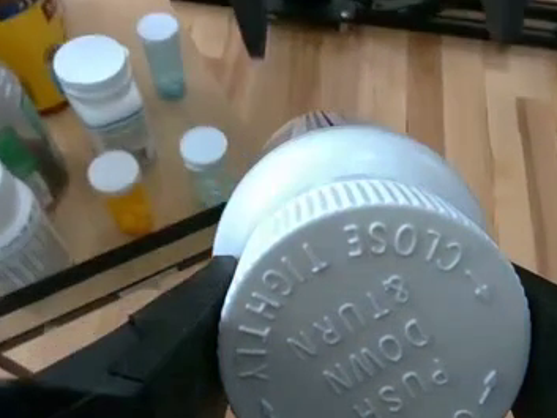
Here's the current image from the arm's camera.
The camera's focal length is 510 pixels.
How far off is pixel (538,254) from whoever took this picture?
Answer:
Maybe 19.1 in.
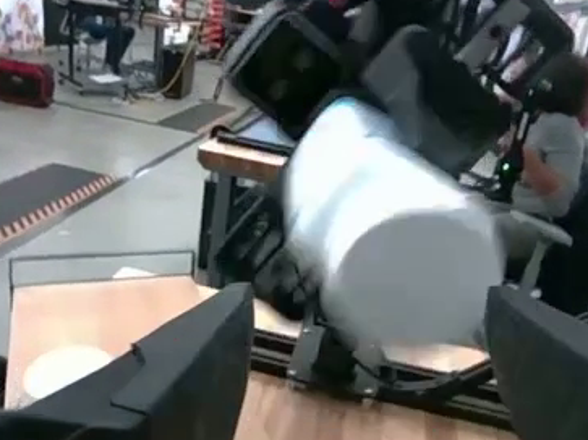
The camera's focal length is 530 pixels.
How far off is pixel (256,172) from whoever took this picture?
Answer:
Maybe 66.9 in.
